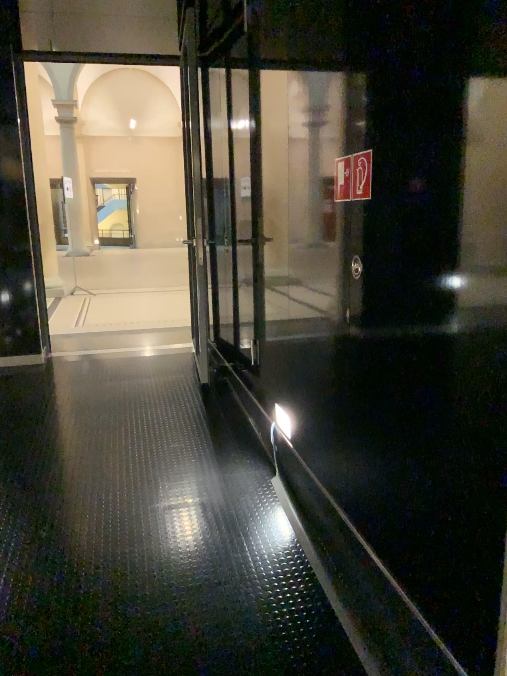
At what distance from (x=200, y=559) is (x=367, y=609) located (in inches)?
28.0

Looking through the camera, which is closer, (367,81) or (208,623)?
(367,81)

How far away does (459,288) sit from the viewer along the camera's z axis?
1.33 meters

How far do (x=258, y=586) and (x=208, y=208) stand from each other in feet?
10.1

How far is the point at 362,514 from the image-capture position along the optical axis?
6.80 feet

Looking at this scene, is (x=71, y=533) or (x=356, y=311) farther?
(x=71, y=533)

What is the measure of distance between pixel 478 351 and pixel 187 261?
3.54m

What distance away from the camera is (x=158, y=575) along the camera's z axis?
2.24 m

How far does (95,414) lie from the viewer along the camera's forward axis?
3.82 meters

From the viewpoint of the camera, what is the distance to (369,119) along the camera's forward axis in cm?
171

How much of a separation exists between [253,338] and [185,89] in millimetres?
1825

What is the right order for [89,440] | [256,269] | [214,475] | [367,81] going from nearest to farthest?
[367,81] → [214,475] → [89,440] → [256,269]

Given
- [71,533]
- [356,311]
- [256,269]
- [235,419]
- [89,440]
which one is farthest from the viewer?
[256,269]

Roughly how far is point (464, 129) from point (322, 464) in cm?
160

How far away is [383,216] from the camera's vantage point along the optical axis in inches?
66.3

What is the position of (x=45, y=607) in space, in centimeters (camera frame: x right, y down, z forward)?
(-77, 102, 207)

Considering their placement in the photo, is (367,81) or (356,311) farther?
(356,311)

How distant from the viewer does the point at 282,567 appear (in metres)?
2.28

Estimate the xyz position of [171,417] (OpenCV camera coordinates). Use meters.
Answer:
(-0.54, 0.58, 3.79)

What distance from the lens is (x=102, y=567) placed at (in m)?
2.29

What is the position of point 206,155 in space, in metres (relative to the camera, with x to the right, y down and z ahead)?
(-0.37, -1.38, 4.46)

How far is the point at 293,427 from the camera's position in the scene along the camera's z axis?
289 cm

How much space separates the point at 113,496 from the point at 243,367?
1.66 meters
